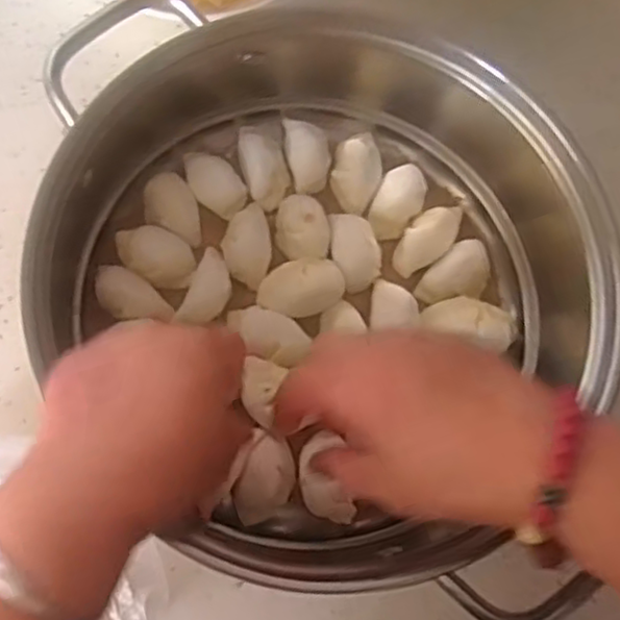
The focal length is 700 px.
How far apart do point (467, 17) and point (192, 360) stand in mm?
351

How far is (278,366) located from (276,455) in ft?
0.155

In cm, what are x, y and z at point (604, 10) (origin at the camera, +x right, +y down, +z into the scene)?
(19.1, -19.7, 48.7)

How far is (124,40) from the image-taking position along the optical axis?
43.9 cm

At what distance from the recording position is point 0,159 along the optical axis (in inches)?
16.20

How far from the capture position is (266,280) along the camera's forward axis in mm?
399

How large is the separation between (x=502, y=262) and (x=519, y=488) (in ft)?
0.648

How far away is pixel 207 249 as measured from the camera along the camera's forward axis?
405 millimetres

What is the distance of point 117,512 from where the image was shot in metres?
0.233

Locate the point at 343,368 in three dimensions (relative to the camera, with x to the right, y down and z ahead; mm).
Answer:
(13, 24, 288)

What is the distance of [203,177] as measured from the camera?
40.3 centimetres

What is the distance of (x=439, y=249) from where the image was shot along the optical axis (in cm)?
40.9

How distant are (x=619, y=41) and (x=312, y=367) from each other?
33.7 cm

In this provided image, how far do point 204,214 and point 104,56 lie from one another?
130 mm

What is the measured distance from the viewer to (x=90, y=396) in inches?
10.02

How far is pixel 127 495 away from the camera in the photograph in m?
0.237

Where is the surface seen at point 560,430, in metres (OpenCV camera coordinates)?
(0.087, 0.043, 0.260)

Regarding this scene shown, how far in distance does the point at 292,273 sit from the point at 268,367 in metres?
0.056
